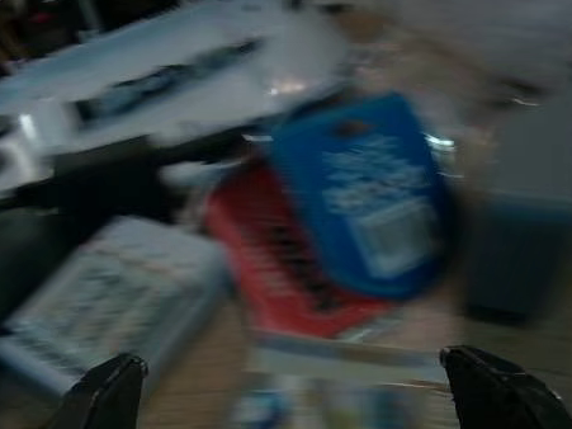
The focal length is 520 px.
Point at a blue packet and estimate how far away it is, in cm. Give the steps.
Position in the image: (365, 185)
Edges: (330, 111), (419, 291)
Size in the image = sqrt((419 - 330)**2 + (291 - 111)**2) = 201 px
Real size ~ 7.8 cm
Depth = focal length * real size / size in the image = 520 * 7.8 / 201 = 20.2 cm
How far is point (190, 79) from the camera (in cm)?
35.0
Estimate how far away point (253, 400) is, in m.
0.170
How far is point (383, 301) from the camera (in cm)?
19.0
